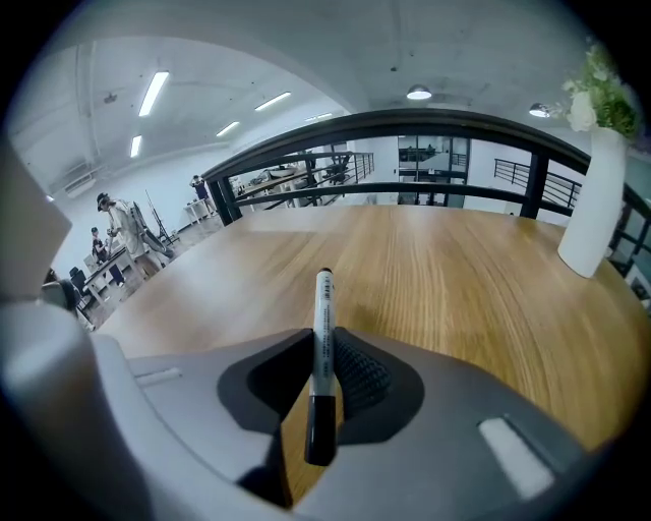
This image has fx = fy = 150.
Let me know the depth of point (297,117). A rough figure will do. 3.63 m
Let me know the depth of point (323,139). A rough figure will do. 0.45 m
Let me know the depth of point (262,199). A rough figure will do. 0.72 m
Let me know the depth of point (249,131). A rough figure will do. 4.03 m
